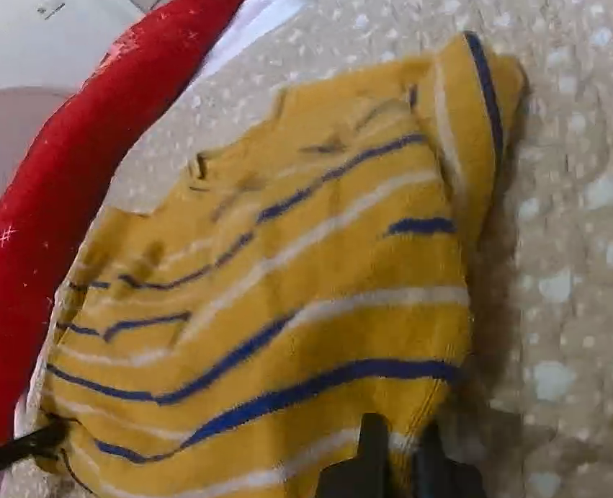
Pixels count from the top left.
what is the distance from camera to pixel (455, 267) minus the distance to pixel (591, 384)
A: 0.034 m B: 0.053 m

A

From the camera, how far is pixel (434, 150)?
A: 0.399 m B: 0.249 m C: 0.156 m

C

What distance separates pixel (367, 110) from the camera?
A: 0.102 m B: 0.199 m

B

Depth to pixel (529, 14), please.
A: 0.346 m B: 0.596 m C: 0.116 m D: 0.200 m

D

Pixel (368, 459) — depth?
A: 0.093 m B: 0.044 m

A

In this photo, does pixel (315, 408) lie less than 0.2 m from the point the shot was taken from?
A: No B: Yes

B

